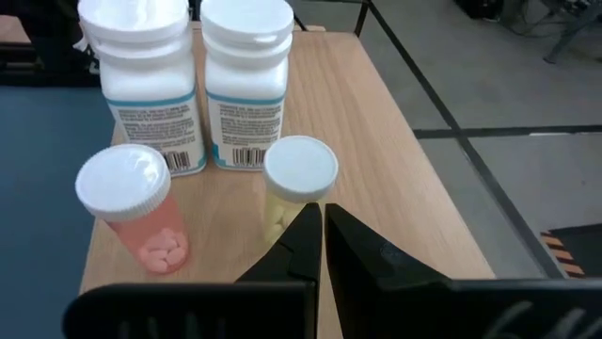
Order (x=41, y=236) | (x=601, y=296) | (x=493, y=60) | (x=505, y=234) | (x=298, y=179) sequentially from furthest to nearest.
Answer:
1. (x=493, y=60)
2. (x=505, y=234)
3. (x=41, y=236)
4. (x=298, y=179)
5. (x=601, y=296)

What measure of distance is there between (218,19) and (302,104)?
10.7 centimetres

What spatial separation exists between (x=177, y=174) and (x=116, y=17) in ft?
0.260

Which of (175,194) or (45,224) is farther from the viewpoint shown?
(45,224)

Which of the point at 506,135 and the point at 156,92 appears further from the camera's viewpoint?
the point at 506,135

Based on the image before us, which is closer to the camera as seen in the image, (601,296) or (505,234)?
(601,296)

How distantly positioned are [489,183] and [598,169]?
2.372ft

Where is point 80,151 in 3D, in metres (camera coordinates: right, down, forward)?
(-0.249, -0.018, 0.346)

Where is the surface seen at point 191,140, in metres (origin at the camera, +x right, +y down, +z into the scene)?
(-0.053, -0.013, 0.151)

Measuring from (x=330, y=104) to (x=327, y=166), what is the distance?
0.409 ft

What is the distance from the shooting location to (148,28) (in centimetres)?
11.3

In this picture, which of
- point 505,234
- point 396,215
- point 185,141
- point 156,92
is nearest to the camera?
point 156,92

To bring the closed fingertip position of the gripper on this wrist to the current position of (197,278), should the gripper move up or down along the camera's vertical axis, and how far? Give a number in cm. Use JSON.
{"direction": "down", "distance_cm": 3.1}

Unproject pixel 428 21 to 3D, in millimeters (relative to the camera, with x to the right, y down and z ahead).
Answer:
(1119, -1262, 2621)

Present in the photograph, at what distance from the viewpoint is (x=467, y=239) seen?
0.546 ft

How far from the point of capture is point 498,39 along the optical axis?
8.412ft

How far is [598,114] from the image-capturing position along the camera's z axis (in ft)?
6.589

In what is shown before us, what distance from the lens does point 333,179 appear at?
10.6 centimetres

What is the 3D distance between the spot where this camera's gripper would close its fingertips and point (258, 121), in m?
0.062

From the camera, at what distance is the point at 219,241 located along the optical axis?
149 millimetres

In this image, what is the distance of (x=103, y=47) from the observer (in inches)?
4.54

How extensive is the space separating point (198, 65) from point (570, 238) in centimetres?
174.8

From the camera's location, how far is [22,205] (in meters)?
0.297

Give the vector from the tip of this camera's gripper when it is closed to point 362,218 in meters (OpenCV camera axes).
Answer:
(0.024, 0.010, 0.058)

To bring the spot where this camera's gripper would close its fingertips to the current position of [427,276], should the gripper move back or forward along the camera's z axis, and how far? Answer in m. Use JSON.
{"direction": "back", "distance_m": 0.049}

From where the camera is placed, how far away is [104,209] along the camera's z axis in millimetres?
88

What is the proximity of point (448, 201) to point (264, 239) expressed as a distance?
0.364 feet
